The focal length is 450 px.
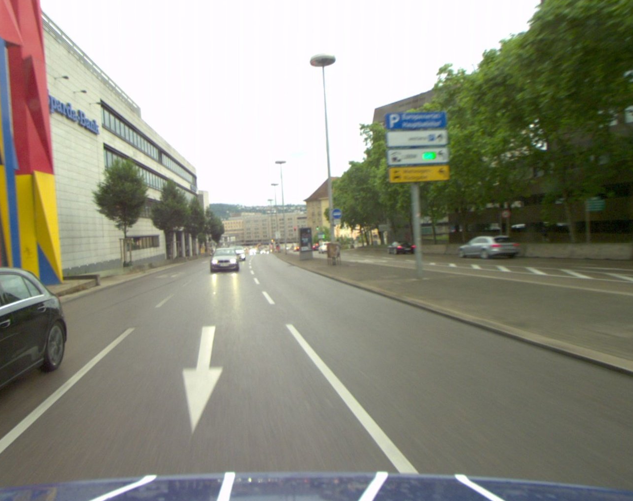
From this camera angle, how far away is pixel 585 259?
2650cm

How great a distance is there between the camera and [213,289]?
16.2 m

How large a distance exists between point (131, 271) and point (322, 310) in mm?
18020

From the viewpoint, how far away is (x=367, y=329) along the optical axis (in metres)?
8.53

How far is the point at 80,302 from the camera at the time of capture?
12.9 m

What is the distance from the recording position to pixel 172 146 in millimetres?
64108

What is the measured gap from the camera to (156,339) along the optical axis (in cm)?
769

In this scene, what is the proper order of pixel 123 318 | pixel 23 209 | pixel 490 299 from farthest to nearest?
pixel 23 209 → pixel 490 299 → pixel 123 318

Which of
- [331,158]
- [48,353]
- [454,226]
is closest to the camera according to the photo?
[48,353]

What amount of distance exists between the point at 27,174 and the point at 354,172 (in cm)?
4921

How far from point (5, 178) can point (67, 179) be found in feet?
55.4

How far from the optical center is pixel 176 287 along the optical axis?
56.7 feet

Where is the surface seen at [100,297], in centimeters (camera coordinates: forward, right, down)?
(1439, -750, 162)

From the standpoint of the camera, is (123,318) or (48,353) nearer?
(48,353)

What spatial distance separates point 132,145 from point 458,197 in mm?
36032

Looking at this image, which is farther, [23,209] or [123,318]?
[23,209]

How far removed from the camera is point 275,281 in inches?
730

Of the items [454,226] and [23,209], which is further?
[454,226]

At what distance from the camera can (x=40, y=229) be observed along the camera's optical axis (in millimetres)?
14124

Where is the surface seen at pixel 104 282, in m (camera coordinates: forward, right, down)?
(18.64, -9.52, 1.47)

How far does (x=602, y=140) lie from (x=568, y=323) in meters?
27.7

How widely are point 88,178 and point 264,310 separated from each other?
26553 millimetres

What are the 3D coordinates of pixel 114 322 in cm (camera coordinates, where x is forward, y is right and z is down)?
(949, -459, 164)
